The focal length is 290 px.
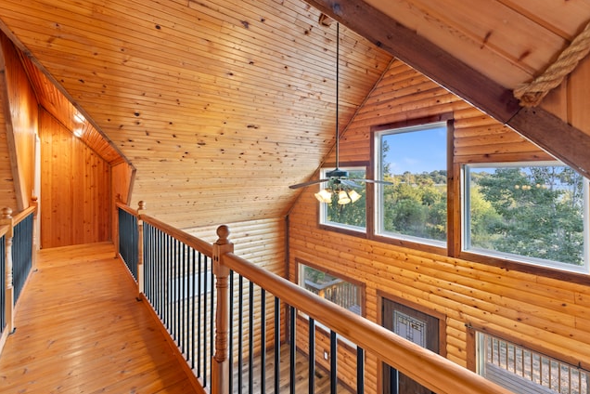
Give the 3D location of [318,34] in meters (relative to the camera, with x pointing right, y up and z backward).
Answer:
(0.27, 1.87, -3.33)

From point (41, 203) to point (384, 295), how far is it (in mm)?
6595

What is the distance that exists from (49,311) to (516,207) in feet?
16.5

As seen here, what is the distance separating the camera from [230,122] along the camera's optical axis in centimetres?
395

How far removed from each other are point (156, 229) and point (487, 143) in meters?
3.68

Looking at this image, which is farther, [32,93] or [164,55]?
[32,93]

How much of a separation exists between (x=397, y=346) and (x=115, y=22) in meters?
3.21

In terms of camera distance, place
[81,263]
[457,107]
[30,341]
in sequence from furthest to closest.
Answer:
[81,263] → [457,107] → [30,341]

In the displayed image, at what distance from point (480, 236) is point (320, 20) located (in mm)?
3139

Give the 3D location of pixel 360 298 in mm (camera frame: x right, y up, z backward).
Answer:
(1114, -1732, -4907)

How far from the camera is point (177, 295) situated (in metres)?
2.34

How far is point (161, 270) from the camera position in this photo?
2422 mm

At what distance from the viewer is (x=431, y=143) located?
3994 mm

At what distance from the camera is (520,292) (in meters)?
3.14

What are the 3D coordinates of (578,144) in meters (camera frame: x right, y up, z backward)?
(0.62, 0.11, -0.63)

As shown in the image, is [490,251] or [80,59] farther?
[490,251]

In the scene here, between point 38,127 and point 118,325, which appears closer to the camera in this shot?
point 118,325

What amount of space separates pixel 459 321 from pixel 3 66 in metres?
5.56

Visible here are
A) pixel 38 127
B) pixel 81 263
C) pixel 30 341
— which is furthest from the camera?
pixel 38 127

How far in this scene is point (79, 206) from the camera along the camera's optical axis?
607 centimetres

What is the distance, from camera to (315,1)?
3.12 ft

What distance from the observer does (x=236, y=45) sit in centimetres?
311

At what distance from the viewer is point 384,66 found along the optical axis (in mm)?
4277
